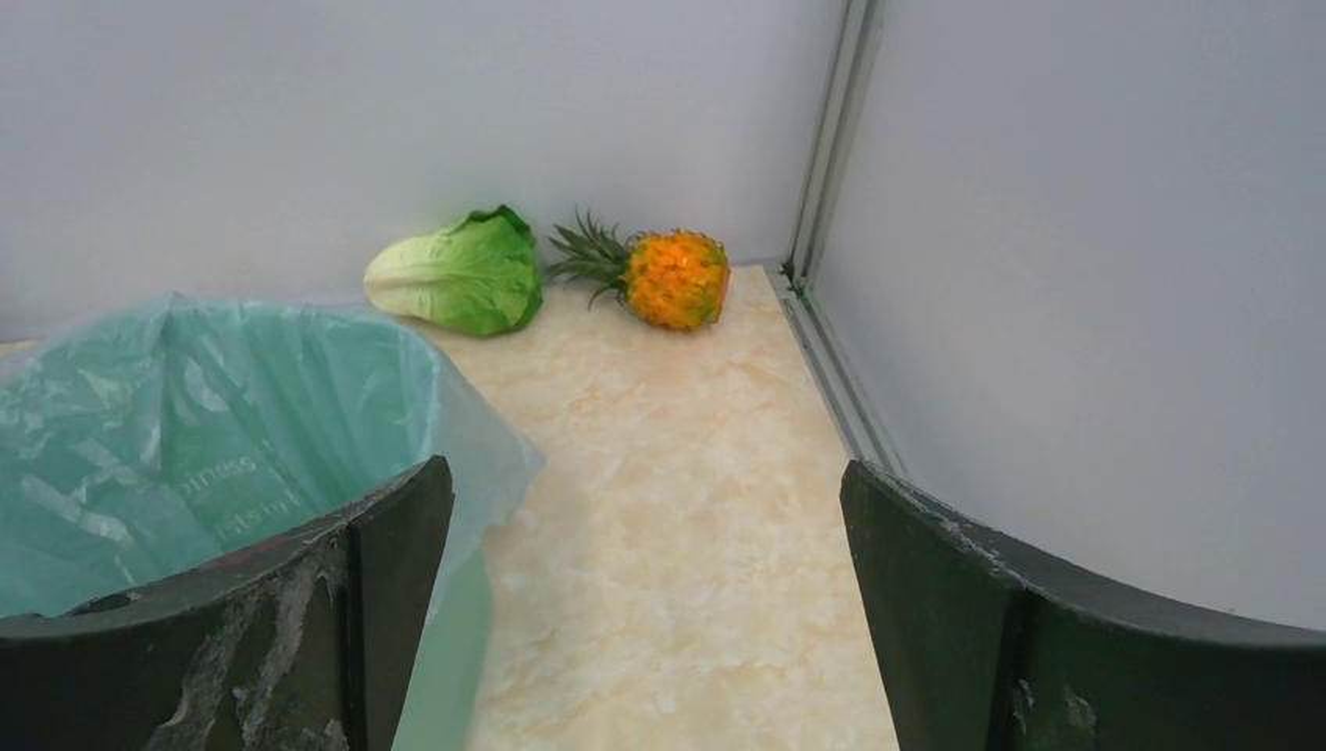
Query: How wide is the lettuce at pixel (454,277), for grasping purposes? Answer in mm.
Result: approx. 106 mm
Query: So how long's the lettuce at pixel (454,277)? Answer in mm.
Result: approx. 172 mm
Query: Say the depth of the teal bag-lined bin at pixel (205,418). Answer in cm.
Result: approx. 37.9 cm
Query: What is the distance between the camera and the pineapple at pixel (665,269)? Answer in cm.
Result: approx. 66.3 cm
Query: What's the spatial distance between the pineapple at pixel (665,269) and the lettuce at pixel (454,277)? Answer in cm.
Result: approx. 20.9 cm
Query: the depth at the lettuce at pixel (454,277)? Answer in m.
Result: approx. 0.669 m
